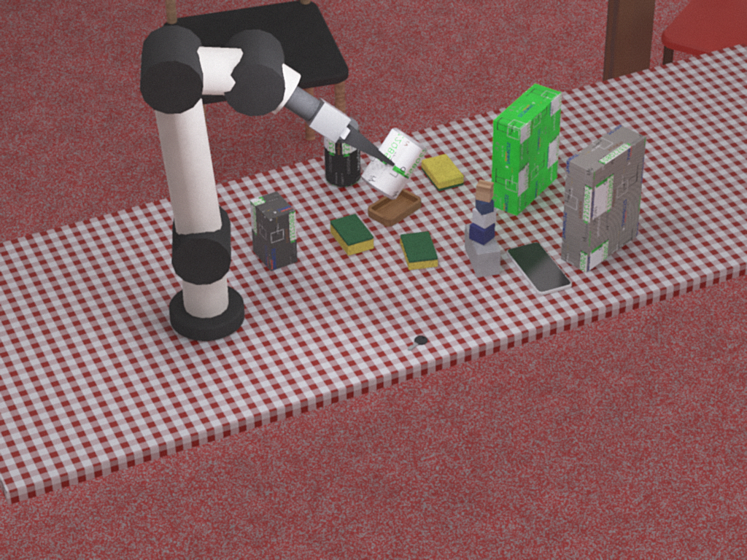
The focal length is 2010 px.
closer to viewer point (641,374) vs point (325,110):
Point (325,110)
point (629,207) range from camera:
3.90 m
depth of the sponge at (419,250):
3.90 m
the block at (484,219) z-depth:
3.83 m
